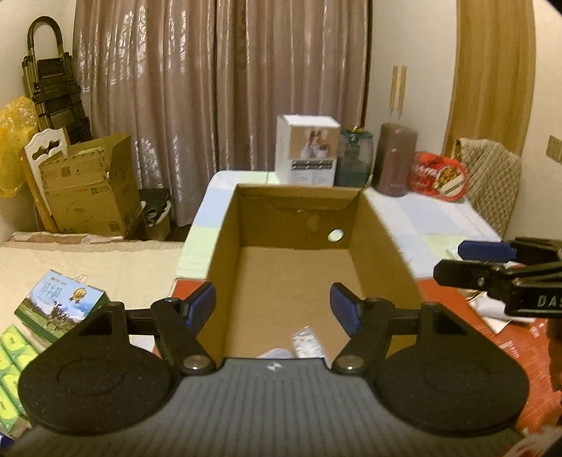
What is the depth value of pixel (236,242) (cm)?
Relative to the camera, pixel (236,242) sits at a depth of 44.3 cm.
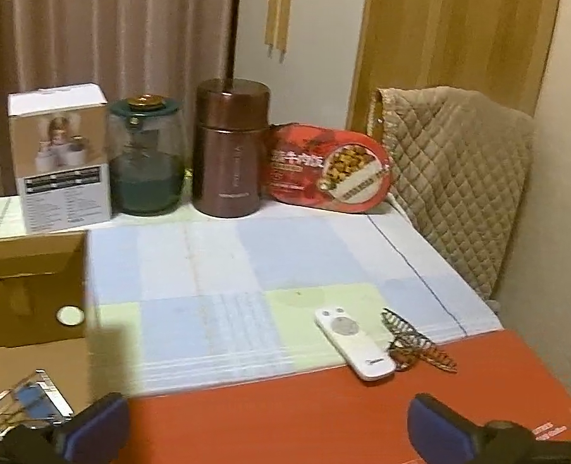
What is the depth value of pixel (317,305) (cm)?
Relative to the camera, pixel (317,305) sits at a depth of 55.9 cm.
